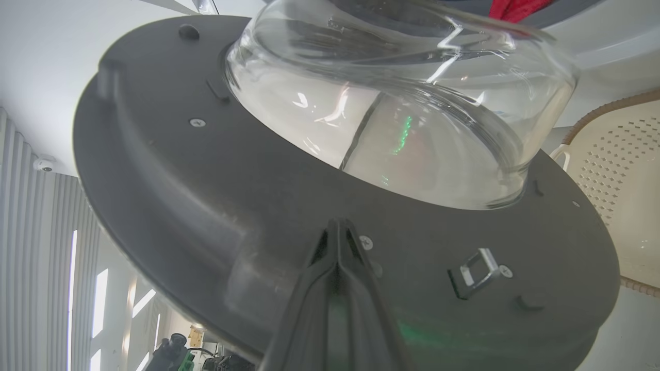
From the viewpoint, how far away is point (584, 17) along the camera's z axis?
256mm

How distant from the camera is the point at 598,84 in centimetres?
33.4
